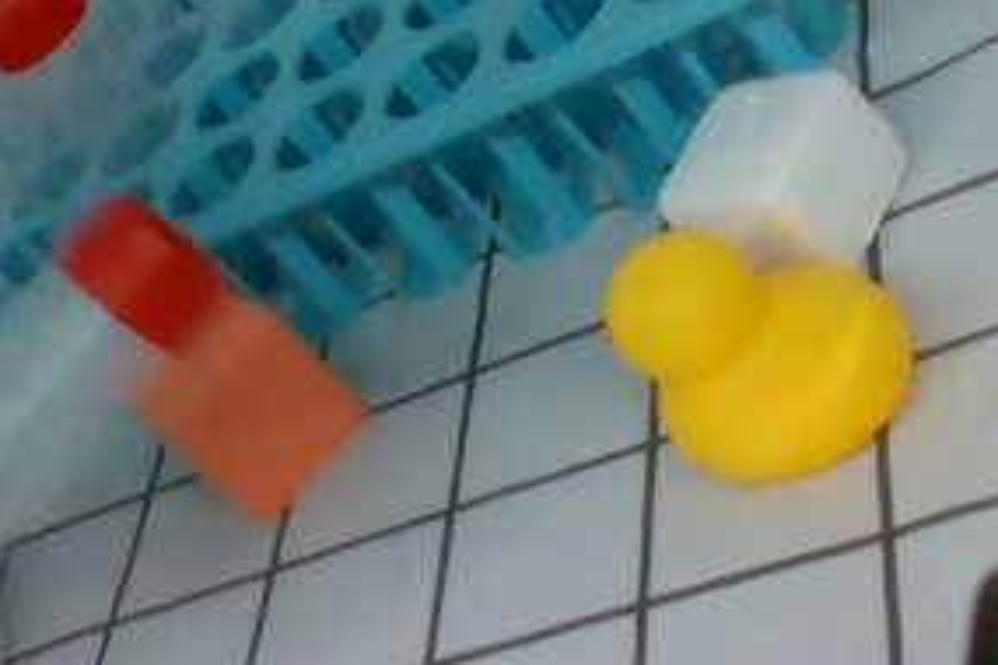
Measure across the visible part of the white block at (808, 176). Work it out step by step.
Physical size: about 3.7 cm
Edge pixels: (701, 123), (883, 214)
Apparent size = sqrt((883 - 701)^2 + (214 - 123)^2) = 203 px
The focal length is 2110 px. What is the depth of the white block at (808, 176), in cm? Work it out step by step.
Depth = focal length * physical size / apparent size = 2110 * 3.7 / 203 = 38.5 cm
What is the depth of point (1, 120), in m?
0.527
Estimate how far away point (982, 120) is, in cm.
40.8
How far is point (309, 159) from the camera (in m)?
0.478
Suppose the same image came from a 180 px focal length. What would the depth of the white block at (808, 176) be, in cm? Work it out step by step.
Depth = focal length * physical size / apparent size = 180 * 3.7 / 203 = 3.3 cm
